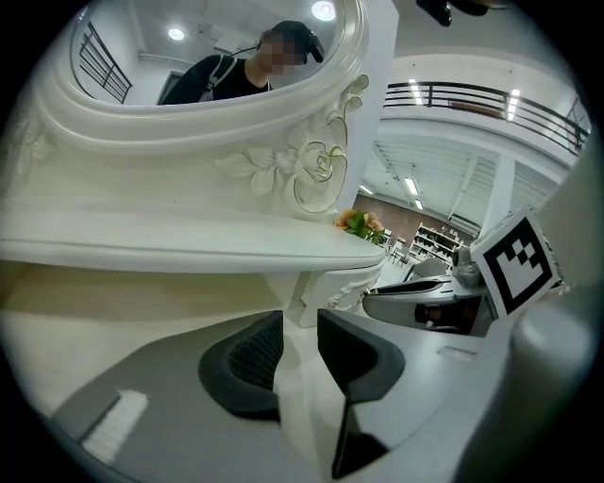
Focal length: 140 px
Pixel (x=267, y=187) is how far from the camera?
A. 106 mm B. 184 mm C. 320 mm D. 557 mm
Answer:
B
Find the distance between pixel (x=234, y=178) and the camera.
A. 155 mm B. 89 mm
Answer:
A
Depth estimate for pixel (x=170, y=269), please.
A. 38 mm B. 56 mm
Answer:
B
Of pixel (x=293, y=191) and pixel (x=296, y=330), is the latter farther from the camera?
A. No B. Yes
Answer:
A
